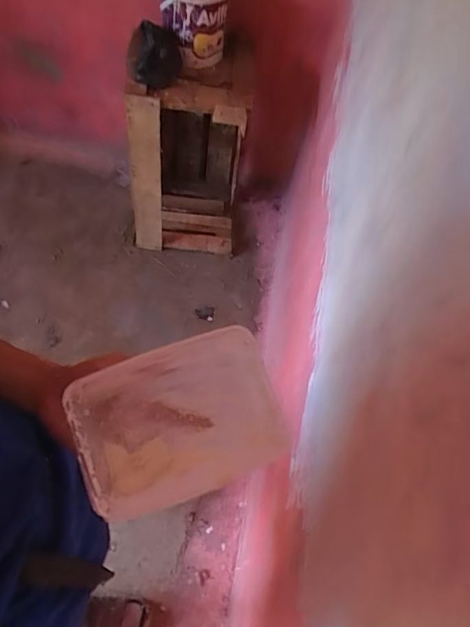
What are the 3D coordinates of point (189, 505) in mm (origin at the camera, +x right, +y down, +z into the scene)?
(-118, 505, 1310)

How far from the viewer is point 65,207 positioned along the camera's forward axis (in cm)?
177.0

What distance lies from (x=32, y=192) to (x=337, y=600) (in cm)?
172.3

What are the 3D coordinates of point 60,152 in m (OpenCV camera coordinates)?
(-0.652, -0.603, 1.866)

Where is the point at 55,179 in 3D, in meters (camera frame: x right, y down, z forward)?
(-0.657, -0.491, 1.824)

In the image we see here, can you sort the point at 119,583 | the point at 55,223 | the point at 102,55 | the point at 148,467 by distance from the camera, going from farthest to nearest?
the point at 55,223 → the point at 102,55 → the point at 119,583 → the point at 148,467

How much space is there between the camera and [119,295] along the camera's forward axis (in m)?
1.657

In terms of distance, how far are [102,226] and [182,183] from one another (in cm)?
32.6

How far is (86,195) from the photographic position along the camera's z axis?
1.808 metres

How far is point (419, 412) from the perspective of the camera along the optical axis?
358 millimetres

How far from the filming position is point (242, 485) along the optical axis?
53.10 inches

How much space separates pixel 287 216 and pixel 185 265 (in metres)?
0.435

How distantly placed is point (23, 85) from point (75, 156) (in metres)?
0.286

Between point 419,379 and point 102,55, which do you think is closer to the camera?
point 419,379

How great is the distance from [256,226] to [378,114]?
1.078 meters

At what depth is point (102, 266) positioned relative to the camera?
1698mm

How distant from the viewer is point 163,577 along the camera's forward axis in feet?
3.943

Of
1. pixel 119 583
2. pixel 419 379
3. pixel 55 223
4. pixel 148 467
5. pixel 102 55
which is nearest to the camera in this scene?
pixel 419 379

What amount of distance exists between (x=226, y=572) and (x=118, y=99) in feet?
4.813

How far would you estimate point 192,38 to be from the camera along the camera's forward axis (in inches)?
51.59

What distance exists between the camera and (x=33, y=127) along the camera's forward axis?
1.834 m

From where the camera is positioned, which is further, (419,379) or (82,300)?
(82,300)

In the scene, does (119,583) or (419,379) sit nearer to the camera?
(419,379)
